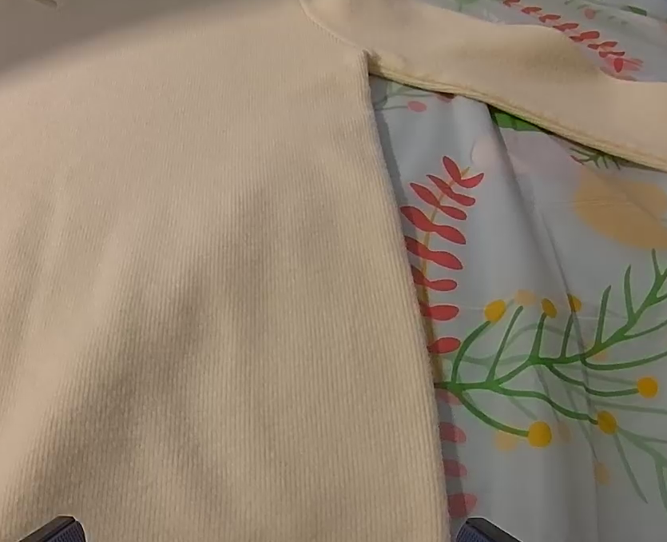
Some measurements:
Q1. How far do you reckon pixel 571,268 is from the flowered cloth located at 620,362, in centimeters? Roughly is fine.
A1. 6 cm

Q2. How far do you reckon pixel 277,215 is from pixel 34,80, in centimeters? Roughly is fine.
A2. 21 cm

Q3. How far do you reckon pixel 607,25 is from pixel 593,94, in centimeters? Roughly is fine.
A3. 12 cm

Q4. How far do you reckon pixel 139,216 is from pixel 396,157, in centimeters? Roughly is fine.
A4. 15 cm

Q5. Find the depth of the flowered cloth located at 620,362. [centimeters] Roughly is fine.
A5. 26 cm

